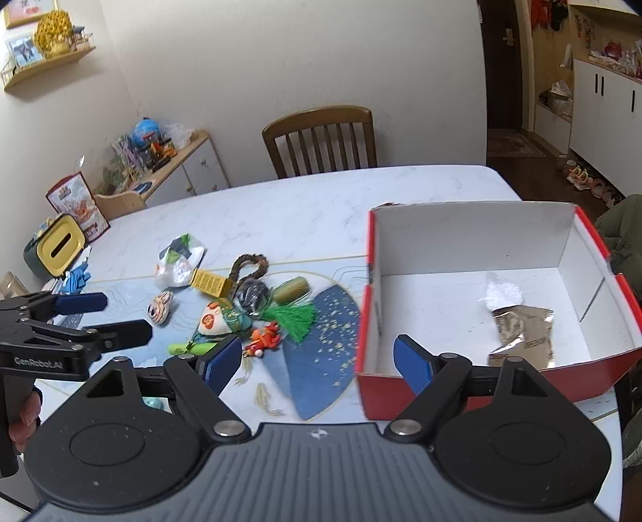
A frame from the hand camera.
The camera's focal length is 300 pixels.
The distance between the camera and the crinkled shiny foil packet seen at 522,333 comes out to 23.8 cm.
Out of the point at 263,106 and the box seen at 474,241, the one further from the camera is the point at 263,106.
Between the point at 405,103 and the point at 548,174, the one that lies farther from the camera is the point at 548,174.
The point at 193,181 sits 112.4 cm from the camera.
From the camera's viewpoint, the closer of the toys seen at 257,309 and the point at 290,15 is the toys seen at 257,309.
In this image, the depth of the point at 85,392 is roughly 5.9 cm.
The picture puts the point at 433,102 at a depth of 107.9 cm.
